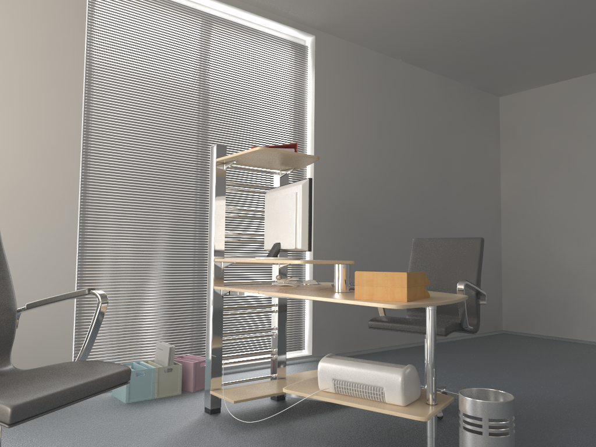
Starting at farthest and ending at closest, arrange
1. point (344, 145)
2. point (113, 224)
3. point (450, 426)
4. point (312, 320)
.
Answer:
1. point (344, 145)
2. point (312, 320)
3. point (113, 224)
4. point (450, 426)

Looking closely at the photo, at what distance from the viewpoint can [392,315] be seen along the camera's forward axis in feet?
17.0

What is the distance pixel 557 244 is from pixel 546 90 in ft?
6.03

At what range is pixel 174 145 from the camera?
153 inches

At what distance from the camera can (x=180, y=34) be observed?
396 cm

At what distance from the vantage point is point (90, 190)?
11.5 ft

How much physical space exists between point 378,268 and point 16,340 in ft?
10.5

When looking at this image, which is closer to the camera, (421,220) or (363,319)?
(363,319)

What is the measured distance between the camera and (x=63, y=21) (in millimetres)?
3363

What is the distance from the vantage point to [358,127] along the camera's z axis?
16.5 ft

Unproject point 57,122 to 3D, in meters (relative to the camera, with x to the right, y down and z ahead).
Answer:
(-1.54, -0.65, 3.31)

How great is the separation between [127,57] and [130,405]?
2.37m

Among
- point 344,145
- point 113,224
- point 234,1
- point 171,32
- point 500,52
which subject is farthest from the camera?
point 500,52

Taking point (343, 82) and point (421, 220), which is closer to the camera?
point (343, 82)

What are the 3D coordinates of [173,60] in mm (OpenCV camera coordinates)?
(-941, -1233, 3911)

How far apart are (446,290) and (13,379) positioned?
8.35 feet

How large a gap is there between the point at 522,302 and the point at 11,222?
18.2 feet

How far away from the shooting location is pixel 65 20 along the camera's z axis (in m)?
3.37

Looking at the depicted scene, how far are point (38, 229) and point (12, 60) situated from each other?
41.4 inches

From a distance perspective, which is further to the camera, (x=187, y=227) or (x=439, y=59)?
(x=439, y=59)

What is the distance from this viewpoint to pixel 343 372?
232 centimetres

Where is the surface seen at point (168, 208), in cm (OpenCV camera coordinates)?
(-96, -11, 383)

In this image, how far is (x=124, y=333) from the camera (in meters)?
3.59
